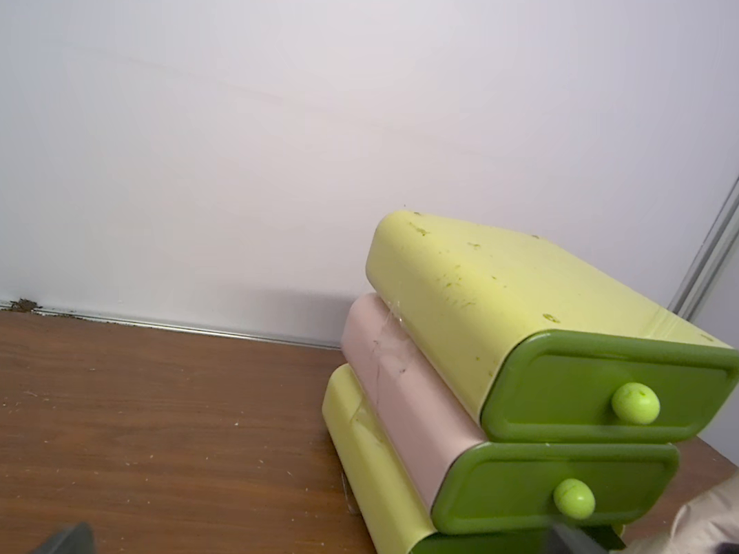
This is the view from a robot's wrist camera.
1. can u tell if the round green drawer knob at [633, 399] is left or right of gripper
Right
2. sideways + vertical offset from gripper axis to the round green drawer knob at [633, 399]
Right 19.5 cm, down 9.8 cm
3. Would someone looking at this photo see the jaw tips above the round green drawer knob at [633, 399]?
No
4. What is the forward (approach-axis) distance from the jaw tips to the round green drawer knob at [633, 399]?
15.3 cm
